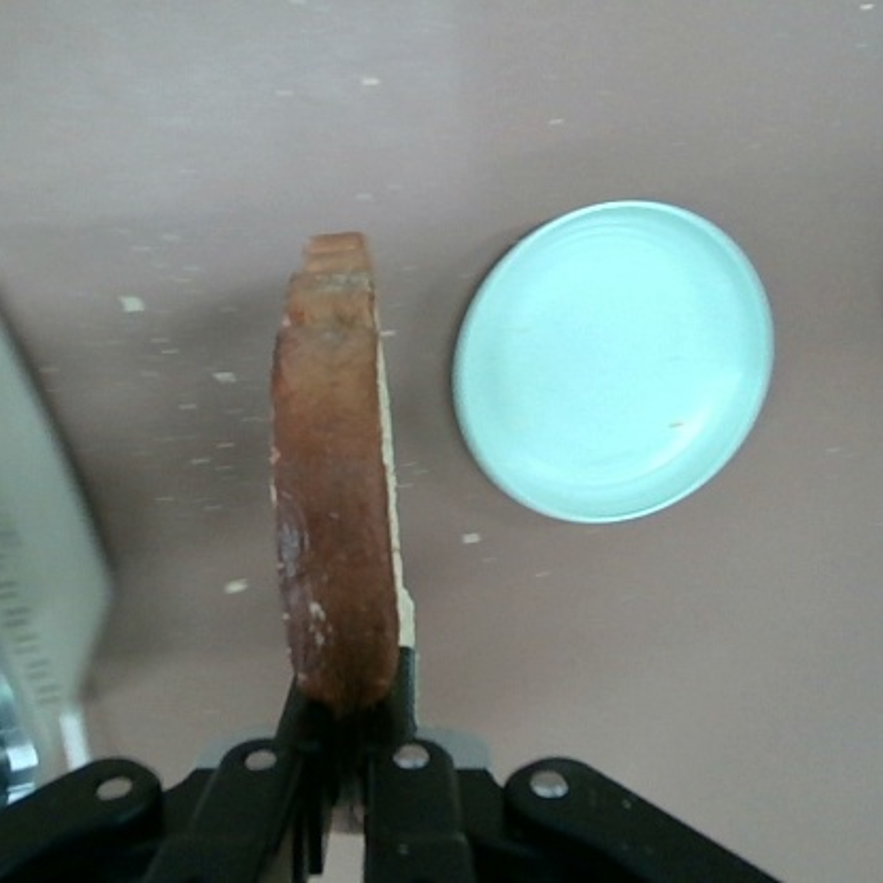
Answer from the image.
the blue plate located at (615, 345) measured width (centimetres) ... 20.2
